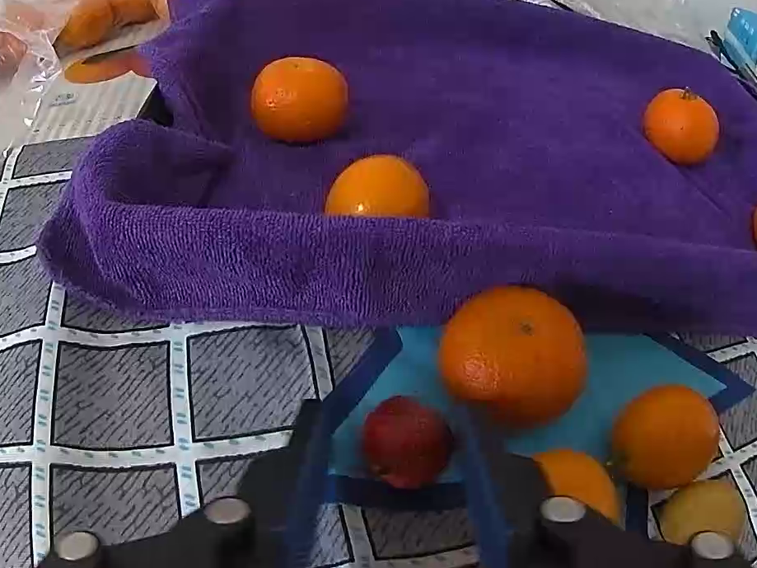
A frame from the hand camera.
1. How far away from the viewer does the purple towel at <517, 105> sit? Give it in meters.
I'd say 0.240 meters.
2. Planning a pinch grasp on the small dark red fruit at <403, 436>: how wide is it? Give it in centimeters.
2.2 centimeters wide.
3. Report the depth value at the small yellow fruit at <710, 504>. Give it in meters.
That's 0.109 meters.
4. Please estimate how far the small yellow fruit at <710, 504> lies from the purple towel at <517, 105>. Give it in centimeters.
They're about 20.1 centimeters apart.
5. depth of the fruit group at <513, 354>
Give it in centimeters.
It's 12.2 centimeters away.
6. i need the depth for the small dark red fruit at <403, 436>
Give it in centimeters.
About 11.5 centimeters.
